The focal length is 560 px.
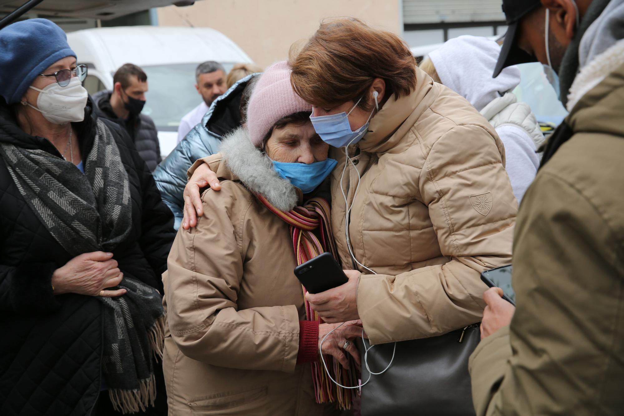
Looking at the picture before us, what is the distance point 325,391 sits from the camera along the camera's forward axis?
2031 mm

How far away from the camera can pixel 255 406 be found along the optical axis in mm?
1987

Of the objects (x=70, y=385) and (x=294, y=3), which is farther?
(x=294, y=3)

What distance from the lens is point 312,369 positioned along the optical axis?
6.68 feet

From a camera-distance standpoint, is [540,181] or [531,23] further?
[531,23]

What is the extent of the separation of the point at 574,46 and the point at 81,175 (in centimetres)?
203

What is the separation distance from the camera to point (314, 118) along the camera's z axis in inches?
74.0

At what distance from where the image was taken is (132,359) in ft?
8.27

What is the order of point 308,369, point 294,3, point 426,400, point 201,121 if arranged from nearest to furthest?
point 426,400 < point 308,369 < point 201,121 < point 294,3

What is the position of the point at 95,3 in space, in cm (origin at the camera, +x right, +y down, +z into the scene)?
(-157, -148, 411)

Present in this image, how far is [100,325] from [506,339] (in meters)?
1.83

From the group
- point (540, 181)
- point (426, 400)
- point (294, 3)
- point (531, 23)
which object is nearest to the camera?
point (540, 181)

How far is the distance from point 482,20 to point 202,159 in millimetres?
12322

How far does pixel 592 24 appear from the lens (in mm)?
1016

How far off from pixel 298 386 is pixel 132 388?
0.89 metres

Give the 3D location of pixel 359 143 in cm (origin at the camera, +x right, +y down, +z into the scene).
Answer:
(16, -22, 191)

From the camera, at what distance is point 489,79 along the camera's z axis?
2.82 meters

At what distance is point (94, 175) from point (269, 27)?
9.84 m

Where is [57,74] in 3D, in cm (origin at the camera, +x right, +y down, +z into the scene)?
(-109, -57, 241)

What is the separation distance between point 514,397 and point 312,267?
0.85 meters

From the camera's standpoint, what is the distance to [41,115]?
2.45m

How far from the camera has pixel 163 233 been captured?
9.28 ft

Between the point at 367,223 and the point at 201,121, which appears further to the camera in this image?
the point at 201,121
